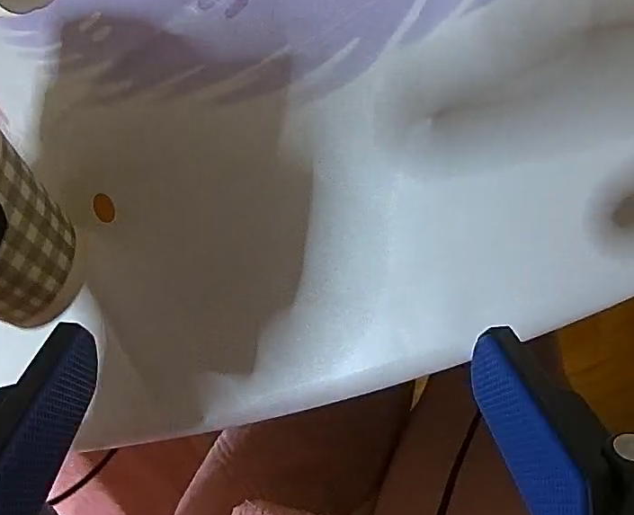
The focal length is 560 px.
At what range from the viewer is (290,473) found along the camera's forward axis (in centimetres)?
34.5

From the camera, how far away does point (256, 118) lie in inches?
6.83

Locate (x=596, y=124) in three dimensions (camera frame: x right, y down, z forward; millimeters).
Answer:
(79, -35, 138)

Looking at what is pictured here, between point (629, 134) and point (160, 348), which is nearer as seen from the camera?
point (629, 134)

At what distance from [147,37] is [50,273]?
0.09 meters

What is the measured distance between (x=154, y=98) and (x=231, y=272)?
0.07 meters

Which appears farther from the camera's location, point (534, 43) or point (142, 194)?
point (142, 194)

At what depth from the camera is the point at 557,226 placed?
154 mm

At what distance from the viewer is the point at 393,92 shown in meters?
0.16

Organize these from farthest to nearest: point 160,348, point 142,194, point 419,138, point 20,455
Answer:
point 160,348 > point 142,194 > point 419,138 > point 20,455

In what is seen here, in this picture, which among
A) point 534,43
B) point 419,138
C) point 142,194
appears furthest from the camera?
point 142,194

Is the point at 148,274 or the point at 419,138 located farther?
the point at 148,274

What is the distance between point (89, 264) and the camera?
226 millimetres

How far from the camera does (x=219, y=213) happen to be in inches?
7.58

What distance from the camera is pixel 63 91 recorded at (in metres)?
0.20

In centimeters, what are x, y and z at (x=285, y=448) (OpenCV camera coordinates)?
(-2.0, 12.9, 35.6)

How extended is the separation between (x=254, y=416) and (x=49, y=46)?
0.574 ft

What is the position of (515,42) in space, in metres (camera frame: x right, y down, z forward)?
(0.056, -0.058, 0.138)

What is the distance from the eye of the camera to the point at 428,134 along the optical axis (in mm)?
157

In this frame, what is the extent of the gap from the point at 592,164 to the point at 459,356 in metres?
0.08

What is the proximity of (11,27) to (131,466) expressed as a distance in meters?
0.62

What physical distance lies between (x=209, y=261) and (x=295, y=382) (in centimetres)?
5.7

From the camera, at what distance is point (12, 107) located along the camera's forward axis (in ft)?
0.69
